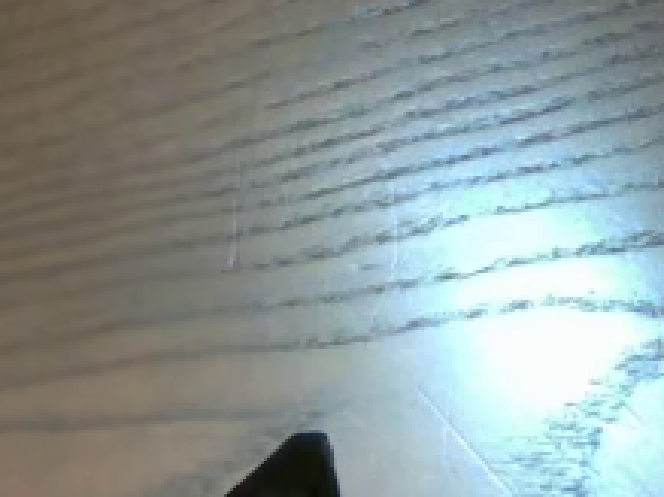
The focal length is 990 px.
10 cm — is the surface at (462, 289) closer than that to the camera? (yes/no) no
Distance of the surface at (289, 107) from the lens? Roughly is fine. 19 cm
Is the surface at (204, 140) or is the surface at (131, 489) the farther one from the camera? the surface at (131, 489)
how far away is the surface at (50, 189) from the camera in this shot
Roughly is fine. 21 cm
How far back from the lens is the surface at (95, 74)? Roughly is fine. 20 cm
